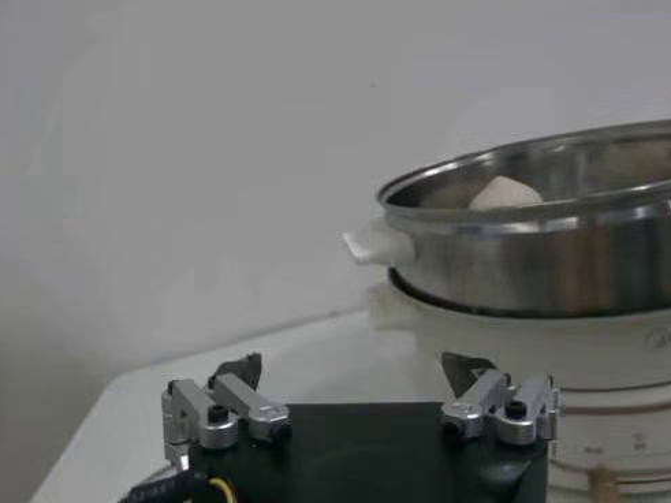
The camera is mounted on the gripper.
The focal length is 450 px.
Would you say the steamer near (570, 245) is behind the surface at (286, 320), depth-wise, from the camera's view? -> No.
I want the one farther from the camera, the surface at (500, 88) or the surface at (528, 295). -> The surface at (500, 88).
I'd like the distance from the camera to the surface at (319, 134). -> 642 mm.
Report the depth value at the surface at (223, 119). -> 619 mm.
If you measured straight from the steamer near (570, 245) to the surface at (223, 119) with a ruler, what would you get? -> 498 mm.
How far is the surface at (152, 37) from me, looking through this camera? -> 580 mm.
Estimate depth: the surface at (636, 51). -> 686 mm.
